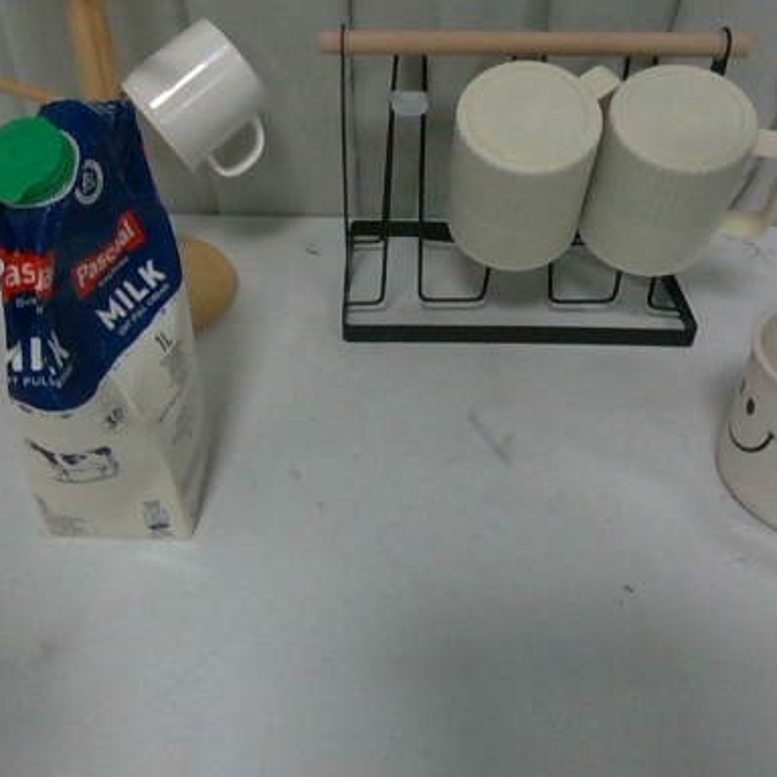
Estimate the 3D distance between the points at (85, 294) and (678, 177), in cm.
29.5
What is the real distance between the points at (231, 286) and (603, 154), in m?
0.267
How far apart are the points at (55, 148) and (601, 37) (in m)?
0.341
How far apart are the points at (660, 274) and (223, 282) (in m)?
0.297
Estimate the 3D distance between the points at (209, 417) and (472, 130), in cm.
20.4
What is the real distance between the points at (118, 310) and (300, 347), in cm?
18.7
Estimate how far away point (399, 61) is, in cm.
52.9
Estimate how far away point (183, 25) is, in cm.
51.7
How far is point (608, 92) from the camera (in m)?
0.427
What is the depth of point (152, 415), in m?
0.350
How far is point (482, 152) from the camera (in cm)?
40.8
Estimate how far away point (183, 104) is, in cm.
48.2
